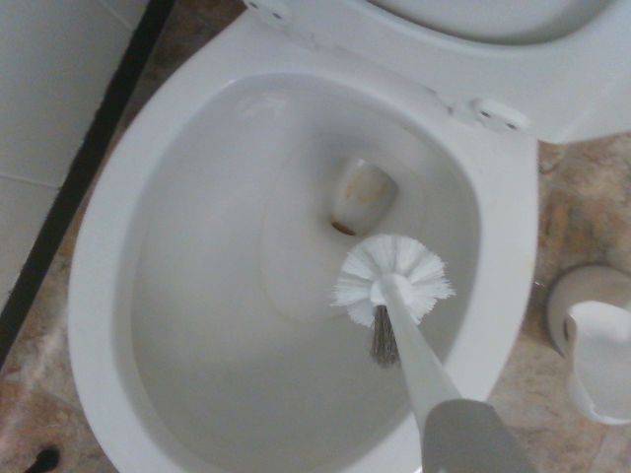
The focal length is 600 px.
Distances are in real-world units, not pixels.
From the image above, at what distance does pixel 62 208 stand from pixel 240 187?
35.7 cm

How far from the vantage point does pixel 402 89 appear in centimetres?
45.9

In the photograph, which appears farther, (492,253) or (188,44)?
(188,44)

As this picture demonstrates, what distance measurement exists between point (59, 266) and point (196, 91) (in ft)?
1.57

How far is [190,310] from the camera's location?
56.2cm

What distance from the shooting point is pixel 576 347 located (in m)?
0.70

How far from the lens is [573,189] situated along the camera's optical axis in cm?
78.6

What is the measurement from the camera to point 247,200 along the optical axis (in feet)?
2.03

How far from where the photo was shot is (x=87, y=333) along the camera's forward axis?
0.46 metres

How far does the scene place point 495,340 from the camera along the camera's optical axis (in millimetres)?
438

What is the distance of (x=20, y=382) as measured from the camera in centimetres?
87.4

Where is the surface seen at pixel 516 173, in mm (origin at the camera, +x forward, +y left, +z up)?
(445, -149, 46)

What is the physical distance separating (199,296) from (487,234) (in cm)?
27.7

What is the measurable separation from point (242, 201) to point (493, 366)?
0.986 ft

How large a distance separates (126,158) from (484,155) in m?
0.28

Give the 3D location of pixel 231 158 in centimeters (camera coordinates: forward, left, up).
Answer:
(56.9, 7.9, 7.5)

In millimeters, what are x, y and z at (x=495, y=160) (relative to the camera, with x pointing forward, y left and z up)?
(448, -135, 57)

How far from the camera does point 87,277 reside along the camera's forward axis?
1.535ft

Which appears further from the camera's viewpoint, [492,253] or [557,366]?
[557,366]

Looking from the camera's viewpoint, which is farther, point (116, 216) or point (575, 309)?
point (575, 309)

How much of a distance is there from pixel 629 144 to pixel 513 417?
1.258ft
